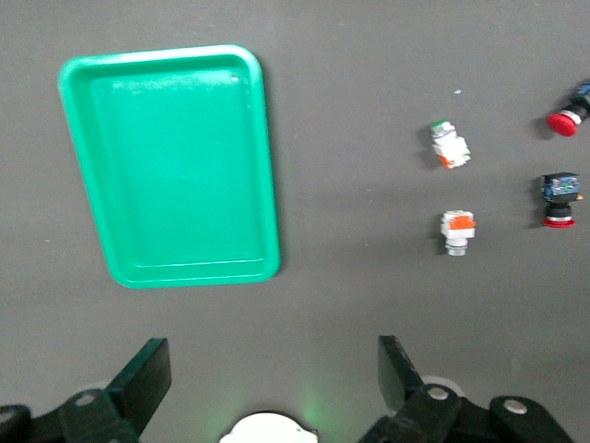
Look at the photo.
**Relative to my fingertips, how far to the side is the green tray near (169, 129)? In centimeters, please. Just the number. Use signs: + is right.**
-17.1

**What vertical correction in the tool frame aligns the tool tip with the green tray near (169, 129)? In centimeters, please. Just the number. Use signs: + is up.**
+16.7

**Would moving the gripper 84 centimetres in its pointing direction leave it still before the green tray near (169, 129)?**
no

